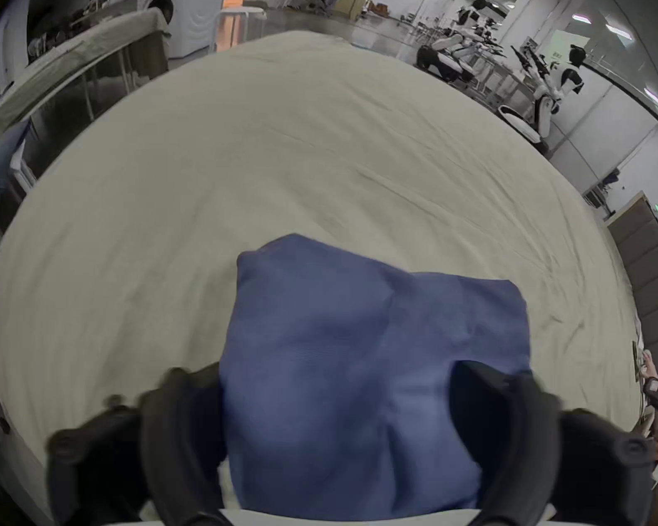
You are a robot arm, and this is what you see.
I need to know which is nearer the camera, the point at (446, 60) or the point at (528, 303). The point at (528, 303)
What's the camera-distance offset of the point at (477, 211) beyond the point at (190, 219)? About 100 mm
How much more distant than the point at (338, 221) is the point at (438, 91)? About 330 mm
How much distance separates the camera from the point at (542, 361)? About 189 mm
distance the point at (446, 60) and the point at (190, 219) About 3950 mm
